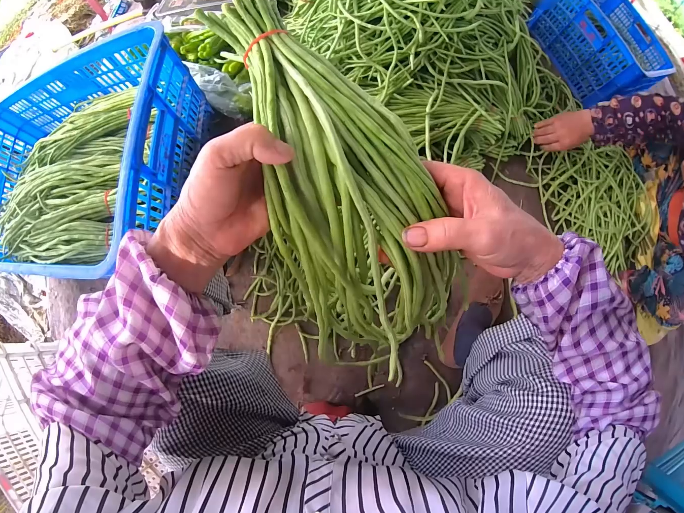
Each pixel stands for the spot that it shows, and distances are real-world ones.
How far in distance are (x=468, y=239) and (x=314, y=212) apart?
0.11 meters

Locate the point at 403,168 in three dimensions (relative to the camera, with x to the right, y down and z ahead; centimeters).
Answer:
(4.2, -5.9, 20.3)

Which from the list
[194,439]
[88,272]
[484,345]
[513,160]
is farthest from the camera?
[513,160]

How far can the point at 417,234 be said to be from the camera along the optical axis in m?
0.20

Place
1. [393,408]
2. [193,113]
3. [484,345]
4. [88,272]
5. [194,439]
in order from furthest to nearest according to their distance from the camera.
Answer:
[393,408]
[193,113]
[484,345]
[88,272]
[194,439]

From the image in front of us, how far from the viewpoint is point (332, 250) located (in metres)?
0.23

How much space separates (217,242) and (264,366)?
0.23m

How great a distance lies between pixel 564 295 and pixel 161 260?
0.29 meters

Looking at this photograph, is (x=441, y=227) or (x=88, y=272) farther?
(x=88, y=272)

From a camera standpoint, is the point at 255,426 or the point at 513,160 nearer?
the point at 255,426

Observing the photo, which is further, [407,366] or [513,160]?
[513,160]

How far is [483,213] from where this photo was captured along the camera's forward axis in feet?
0.67

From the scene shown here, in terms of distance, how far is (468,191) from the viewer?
8.16 inches

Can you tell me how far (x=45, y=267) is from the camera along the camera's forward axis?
0.940ft

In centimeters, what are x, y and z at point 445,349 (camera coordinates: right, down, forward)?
(20.9, 18.5, 58.5)

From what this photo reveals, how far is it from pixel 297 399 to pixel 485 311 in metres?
0.42

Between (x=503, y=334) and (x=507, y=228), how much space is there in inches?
9.12

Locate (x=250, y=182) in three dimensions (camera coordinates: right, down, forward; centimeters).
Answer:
(-6.5, -5.3, 21.2)

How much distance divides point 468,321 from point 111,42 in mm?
830

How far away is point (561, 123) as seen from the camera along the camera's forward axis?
20.37 inches

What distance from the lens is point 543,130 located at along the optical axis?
22.59 inches

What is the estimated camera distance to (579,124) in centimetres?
50.4

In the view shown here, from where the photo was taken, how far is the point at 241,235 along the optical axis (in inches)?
8.17
